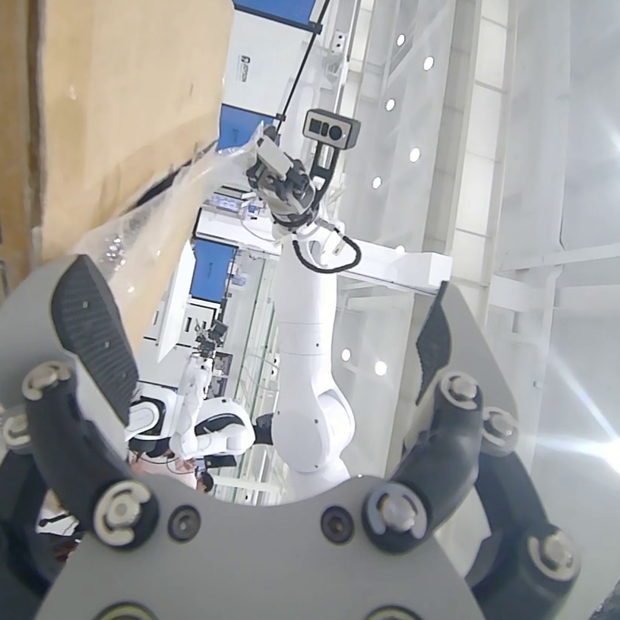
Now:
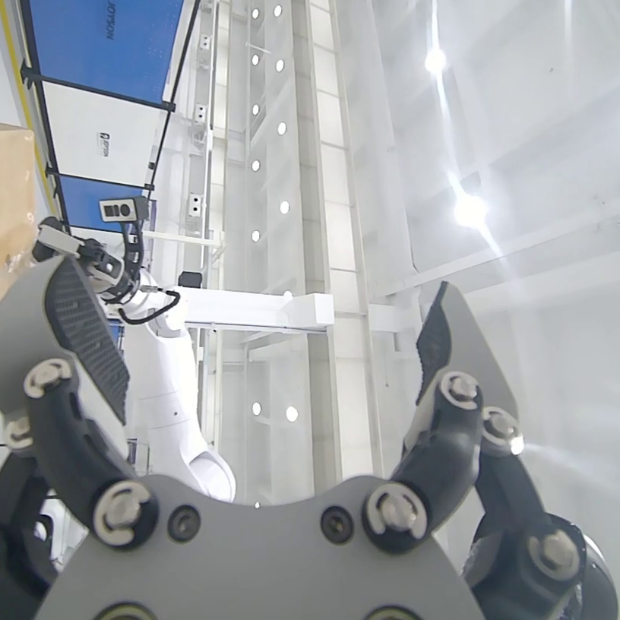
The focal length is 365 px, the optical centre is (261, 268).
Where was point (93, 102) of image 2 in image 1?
[236, 22]
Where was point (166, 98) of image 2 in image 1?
[313, 19]
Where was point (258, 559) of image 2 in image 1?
on the gripper
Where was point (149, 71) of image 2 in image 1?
out of view
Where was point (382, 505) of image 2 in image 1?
on the gripper
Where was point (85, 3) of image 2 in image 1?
out of view
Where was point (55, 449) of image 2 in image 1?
on the gripper
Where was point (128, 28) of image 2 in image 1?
out of view
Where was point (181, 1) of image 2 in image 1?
out of view
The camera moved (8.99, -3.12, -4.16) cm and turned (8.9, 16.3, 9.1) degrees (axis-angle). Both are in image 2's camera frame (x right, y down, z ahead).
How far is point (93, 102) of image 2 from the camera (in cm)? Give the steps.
Match in image 1: (236, 22)
Lens distortion: too large to triangulate
Depth by eye ≈ 305.0 cm
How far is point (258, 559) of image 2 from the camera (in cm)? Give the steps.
Match in image 1: it moves with the camera, so can't triangulate
Depth by eye ≈ 6.0 cm
